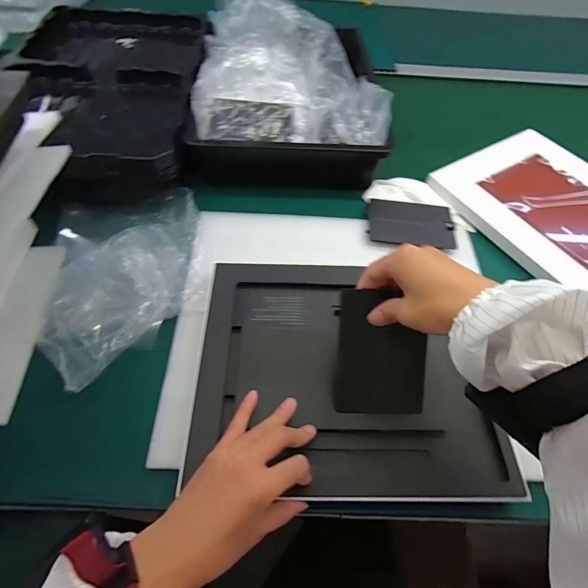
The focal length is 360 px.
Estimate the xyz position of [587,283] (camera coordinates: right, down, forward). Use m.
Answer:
(0.368, -0.013, 0.451)

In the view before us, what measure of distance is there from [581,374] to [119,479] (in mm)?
551

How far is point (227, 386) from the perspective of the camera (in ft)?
1.16

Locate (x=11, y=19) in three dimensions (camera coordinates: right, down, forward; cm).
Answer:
(-63.8, -62.0, 81.3)

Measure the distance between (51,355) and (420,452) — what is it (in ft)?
1.26

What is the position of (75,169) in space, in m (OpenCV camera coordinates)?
(-0.267, -0.152, 0.440)

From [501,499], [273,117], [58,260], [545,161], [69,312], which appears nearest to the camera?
[501,499]

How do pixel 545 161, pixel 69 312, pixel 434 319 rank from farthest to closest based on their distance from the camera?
pixel 545 161 > pixel 69 312 > pixel 434 319

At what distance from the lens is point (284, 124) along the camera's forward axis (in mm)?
506

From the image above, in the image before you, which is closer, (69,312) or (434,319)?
(434,319)

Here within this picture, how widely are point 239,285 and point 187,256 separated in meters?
0.09

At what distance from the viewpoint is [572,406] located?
20.0cm

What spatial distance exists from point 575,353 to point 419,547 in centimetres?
67.7

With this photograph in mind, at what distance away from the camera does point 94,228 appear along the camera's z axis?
0.49 meters

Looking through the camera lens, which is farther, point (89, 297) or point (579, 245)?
point (579, 245)

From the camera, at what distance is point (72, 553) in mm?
219

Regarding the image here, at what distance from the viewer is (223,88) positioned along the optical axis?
510 mm

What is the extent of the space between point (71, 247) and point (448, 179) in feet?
1.78

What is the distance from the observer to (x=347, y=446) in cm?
33.5

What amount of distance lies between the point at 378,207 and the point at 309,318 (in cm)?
22.1

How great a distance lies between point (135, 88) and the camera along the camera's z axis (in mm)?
586

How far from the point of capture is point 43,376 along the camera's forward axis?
0.40 metres

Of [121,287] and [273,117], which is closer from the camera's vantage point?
[121,287]
